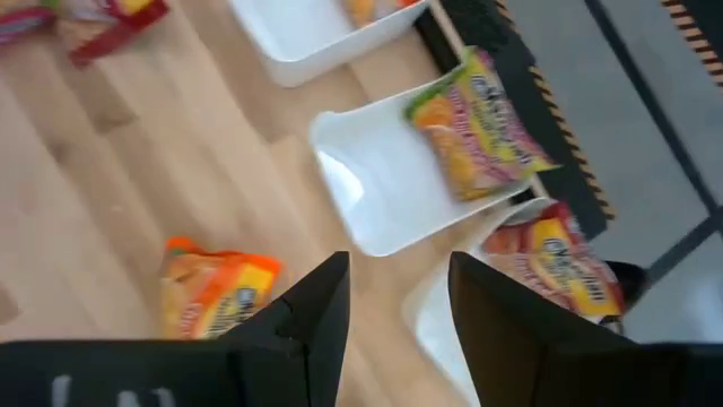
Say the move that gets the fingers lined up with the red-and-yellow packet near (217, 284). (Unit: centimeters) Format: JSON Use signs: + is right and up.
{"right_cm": -14.5, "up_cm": -12.6}
